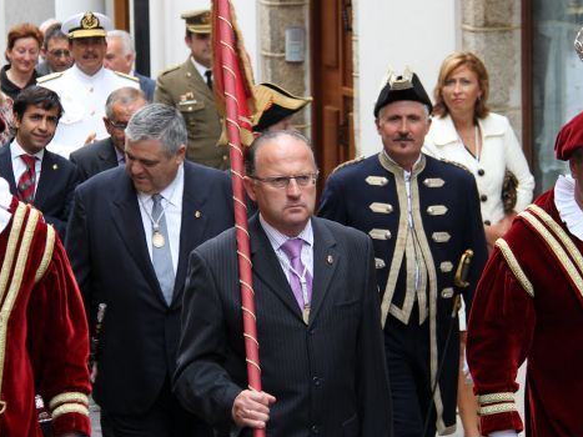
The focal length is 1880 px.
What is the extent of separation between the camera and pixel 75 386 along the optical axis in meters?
5.69

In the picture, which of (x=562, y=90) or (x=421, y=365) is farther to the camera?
(x=562, y=90)

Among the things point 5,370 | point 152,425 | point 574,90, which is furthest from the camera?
point 574,90

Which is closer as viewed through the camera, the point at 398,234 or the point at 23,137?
the point at 398,234

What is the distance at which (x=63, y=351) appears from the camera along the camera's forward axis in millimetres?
5651

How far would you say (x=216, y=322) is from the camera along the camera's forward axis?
571 centimetres

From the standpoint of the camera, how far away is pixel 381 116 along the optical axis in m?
7.65

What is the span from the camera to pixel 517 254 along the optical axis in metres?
5.91

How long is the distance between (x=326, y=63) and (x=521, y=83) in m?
3.58

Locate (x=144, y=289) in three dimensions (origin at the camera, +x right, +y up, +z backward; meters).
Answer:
(-0.55, -0.26, -7.03)

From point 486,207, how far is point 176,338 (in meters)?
2.59

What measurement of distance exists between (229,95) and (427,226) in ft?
5.81

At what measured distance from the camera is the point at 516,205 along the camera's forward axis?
30.2 ft

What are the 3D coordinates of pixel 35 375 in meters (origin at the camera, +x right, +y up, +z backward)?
(-0.78, -0.48, -5.74)

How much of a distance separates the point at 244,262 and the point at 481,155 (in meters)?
3.70

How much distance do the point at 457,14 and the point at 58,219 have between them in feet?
10.8

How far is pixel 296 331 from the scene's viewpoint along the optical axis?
569cm

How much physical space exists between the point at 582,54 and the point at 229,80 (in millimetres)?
1295

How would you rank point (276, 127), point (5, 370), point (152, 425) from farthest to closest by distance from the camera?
point (276, 127) > point (152, 425) > point (5, 370)

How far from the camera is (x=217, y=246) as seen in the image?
5834mm

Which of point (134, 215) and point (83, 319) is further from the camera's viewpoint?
point (134, 215)

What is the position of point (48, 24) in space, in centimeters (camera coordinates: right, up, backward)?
(-202, 161, -1564)

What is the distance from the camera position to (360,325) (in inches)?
229
